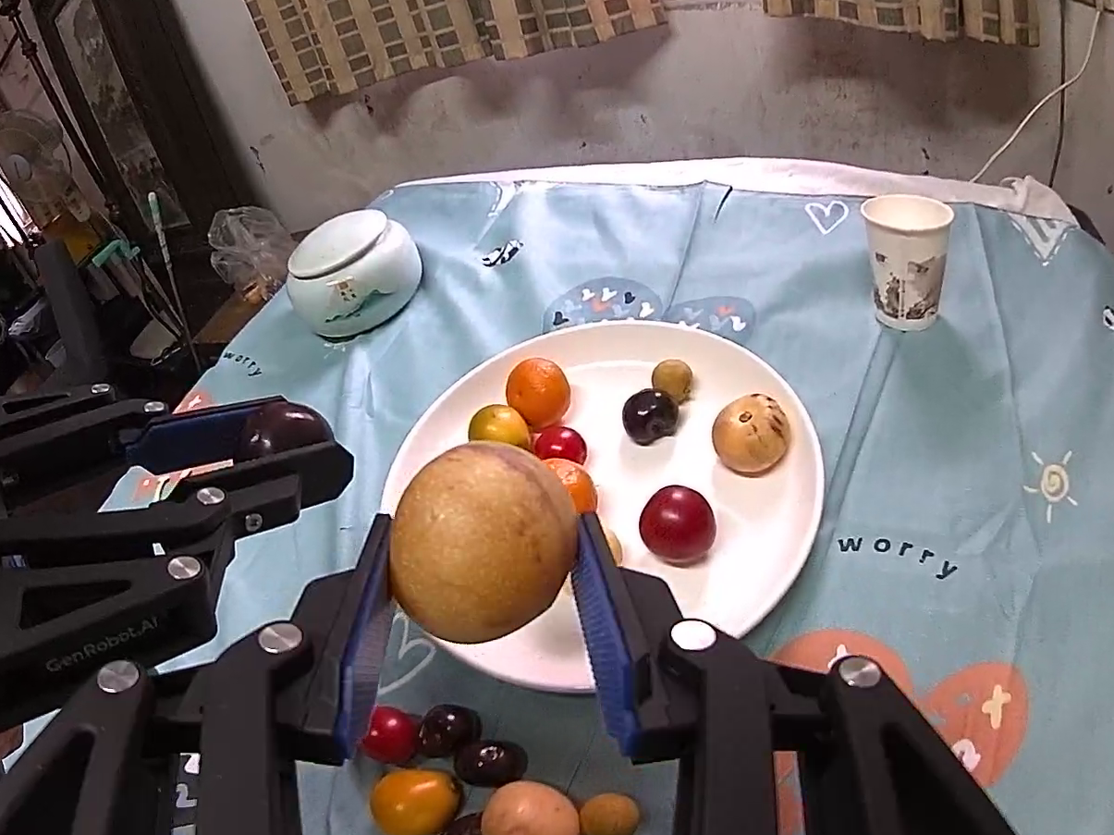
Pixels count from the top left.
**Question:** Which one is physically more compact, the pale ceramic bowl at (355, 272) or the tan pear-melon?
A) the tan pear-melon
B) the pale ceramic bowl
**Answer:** A

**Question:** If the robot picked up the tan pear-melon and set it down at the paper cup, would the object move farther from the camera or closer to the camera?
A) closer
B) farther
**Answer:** B

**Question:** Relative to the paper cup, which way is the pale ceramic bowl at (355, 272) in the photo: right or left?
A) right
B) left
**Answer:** B

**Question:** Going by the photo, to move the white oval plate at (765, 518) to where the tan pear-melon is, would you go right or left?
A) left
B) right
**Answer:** A

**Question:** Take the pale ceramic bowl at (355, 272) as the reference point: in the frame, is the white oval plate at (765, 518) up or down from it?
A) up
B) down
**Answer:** B

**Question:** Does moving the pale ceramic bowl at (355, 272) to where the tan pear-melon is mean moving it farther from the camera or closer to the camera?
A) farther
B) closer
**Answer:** B

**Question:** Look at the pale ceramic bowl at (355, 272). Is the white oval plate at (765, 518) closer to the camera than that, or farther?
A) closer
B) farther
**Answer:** A

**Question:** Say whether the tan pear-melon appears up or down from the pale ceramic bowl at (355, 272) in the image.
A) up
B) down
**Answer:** B

